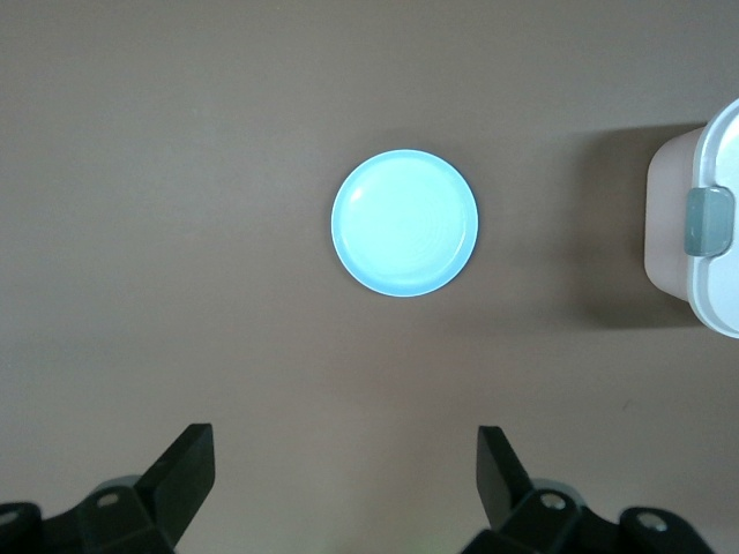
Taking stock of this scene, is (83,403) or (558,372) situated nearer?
(558,372)

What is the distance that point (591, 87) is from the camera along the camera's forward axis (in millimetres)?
546

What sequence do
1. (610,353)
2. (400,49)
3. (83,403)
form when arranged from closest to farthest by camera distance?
(400,49)
(610,353)
(83,403)

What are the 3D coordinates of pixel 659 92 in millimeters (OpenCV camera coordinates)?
(351, -232, 543)

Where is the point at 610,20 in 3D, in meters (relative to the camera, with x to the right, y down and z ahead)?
(0.285, -0.314, 0.532)

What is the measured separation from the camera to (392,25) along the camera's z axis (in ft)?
1.79

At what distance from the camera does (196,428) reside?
0.487 feet

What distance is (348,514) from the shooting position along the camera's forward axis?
2.178 feet

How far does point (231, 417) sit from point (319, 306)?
8.37 inches

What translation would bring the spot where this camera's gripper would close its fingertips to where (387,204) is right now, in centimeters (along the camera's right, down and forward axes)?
(2.9, -16.2, 41.4)

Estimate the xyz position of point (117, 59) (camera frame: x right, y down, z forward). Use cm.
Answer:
(-32.9, -28.6, 57.0)

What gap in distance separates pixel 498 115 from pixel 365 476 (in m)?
0.53

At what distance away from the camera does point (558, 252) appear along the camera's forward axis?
0.58m

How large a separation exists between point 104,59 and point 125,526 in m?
0.66

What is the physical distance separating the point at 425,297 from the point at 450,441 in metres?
0.21

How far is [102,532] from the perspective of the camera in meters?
0.09

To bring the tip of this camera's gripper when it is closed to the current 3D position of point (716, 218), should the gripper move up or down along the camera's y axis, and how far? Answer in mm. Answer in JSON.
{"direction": "up", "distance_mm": 121}

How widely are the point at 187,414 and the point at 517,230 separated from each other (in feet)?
1.75

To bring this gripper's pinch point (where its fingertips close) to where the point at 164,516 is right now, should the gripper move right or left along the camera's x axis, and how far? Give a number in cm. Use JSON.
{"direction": "left", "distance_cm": 4.5}

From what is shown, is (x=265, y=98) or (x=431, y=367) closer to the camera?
(x=265, y=98)

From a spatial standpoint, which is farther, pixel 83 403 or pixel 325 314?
pixel 83 403

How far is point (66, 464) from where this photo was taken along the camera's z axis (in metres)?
0.67

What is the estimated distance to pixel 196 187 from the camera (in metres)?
0.59

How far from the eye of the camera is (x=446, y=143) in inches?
22.32

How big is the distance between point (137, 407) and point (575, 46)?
0.77 meters

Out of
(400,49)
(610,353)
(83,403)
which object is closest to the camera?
(400,49)

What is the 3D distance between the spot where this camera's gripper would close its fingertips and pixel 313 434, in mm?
511
